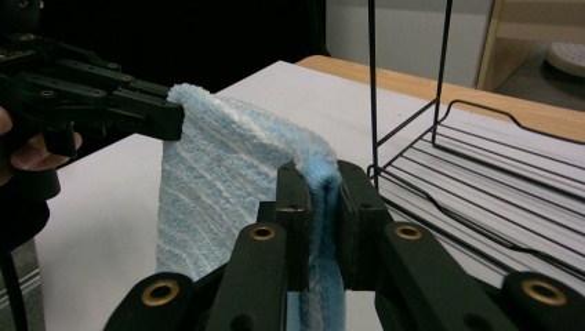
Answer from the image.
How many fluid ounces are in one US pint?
There are 16 US fluid ounces in one US pint.
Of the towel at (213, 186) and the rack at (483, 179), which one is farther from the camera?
rack
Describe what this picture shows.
Two black grippers hold a light blue and white striped cloth beside a black wire rack, with part of a hand visible at the left.
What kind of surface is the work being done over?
It is a table with a white top or covering and a wood-coloured edge.
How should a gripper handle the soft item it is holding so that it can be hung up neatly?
Hold it firmly near its top edge and keep it spread out so it doesn't bunch up.
